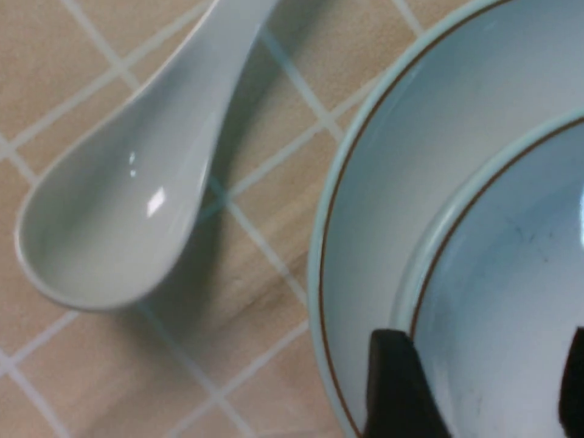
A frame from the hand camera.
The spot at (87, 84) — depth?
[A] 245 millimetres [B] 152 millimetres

B

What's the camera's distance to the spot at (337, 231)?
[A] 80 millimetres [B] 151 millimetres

B

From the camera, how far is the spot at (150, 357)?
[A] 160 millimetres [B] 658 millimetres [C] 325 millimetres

A

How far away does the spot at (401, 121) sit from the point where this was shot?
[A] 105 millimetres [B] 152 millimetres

B

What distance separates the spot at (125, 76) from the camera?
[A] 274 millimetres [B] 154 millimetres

B

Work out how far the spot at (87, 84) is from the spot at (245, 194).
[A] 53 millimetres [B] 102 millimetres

A

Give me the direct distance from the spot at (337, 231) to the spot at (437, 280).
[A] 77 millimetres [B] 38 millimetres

B

